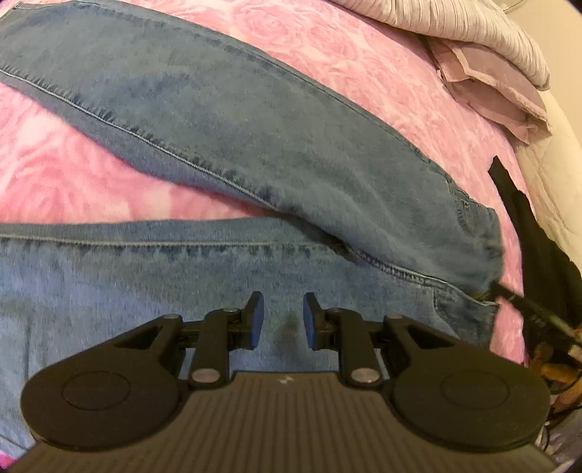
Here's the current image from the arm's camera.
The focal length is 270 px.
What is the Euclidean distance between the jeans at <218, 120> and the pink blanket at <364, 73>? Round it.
I'd say 0.26 meters.
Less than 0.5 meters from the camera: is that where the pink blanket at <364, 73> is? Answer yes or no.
yes
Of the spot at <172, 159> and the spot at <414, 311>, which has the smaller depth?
The spot at <172, 159> is nearer.
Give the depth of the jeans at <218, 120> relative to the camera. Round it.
Somewhere near 0.21 meters.
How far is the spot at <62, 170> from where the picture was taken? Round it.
About 0.15 meters.
